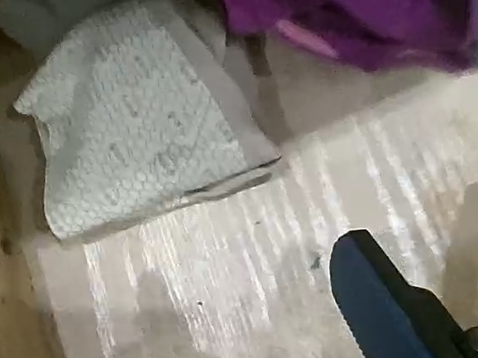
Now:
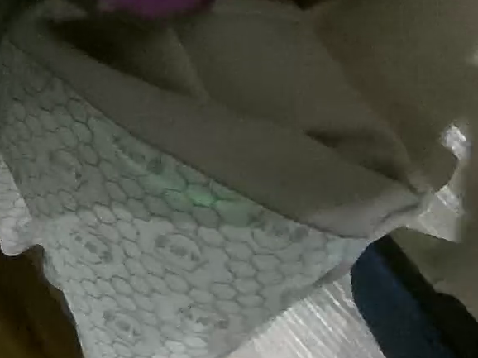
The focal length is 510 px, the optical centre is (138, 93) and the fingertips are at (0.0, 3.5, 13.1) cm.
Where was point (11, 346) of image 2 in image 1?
out of view
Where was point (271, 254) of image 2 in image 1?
[216, 142]
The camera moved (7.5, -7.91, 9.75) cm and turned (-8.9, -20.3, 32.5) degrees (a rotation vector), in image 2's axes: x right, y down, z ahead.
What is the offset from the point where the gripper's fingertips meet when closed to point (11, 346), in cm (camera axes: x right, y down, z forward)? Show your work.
Same point in image 1: out of view, so can't triangulate
Estimated depth ≈ 16.4 cm
Right of the camera ≈ -4.6 cm
Down from the camera ≈ 9.2 cm
Offset = (right, down, depth) - fingertips = (-4.6, 9.2, 16.4) - (0.0, 3.5, 13.1) = (-4.6, 5.7, 3.3) cm
Is that point where the fingertips would close? no
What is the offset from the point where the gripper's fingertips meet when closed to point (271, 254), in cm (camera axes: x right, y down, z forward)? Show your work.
Same point in image 1: (216, 142)
Lens distortion: noticeable, but triangulation still works here
With the camera's turn undone = (216, 142) rotated by (8.9, 20.3, -32.5) degrees = (404, -44)
Shift in y = -44 - 254 = -298 px
Pixels from centre = -44 - 93 = -137 px
Depth = (focal length * move down - pixels from centre * move ahead) / shift = (510 * (-7.91) - (-137) * 9.75) / (-298) = (-4034.1 - (-1335.75)) / (-298) = -2698.35 / (-298) = 9.1 cm
Right of the camera ≈ 2.5 cm
Down from the camera ≈ 3.0 cm
Offset = (right, down, depth) - fingertips = (2.5, 3.0, 9.1) - (0.0, 3.5, 13.1) = (2.5, -0.5, -4.0) cm
Is that point where the fingertips would close? maybe
